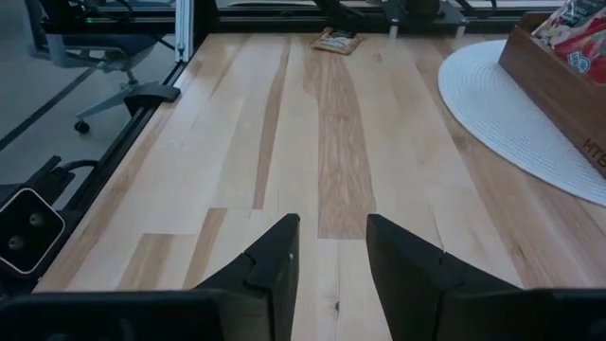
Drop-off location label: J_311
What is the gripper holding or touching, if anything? Nothing, it's empty
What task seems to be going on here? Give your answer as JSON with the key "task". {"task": "Unclear from one photo, but possibly moving a snack packet between the tabletop and the box"}
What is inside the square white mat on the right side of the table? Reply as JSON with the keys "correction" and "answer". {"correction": "The white mat is rounded, not square.", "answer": "A brown box with packets in it is resting on the mat."}
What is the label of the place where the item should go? The item should go to the place labelled J_311.
Say how far the table at x=283, y=123 is from point x=569, y=258. Use millimeters. roughly 260 millimeters
Check if the table at x=283, y=123 is closer to camera than point x=89, y=78. Reply YES or NO. YES
In terms of distance from the camera, by what margin does point x=203, y=154 exceed point x=98, y=240, in millimeters? Point x=203, y=154 sits 68 millimeters further back.
